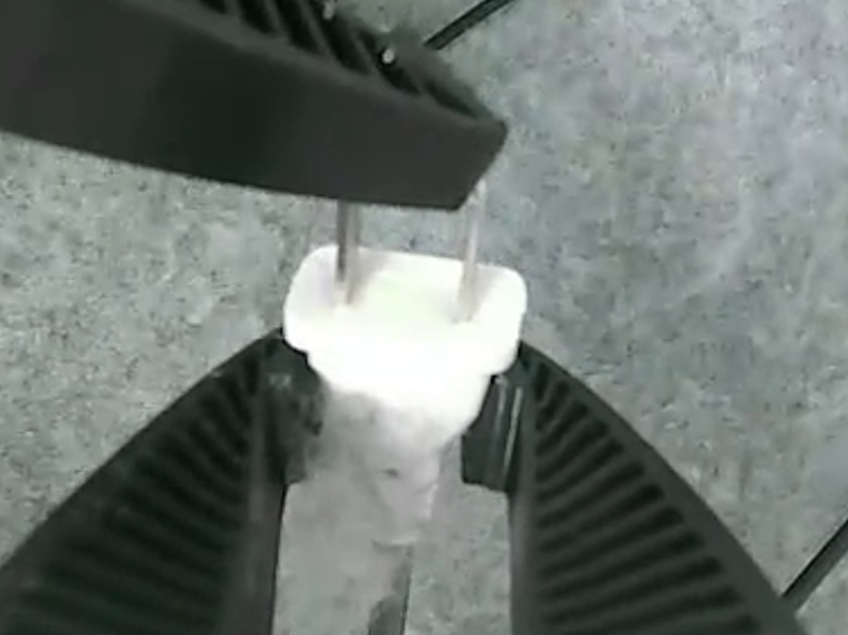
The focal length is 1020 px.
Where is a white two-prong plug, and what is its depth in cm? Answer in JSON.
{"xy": [403, 331], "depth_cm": 11.1}
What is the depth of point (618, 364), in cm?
26.6
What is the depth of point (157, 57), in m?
0.08
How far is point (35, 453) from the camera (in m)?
0.23
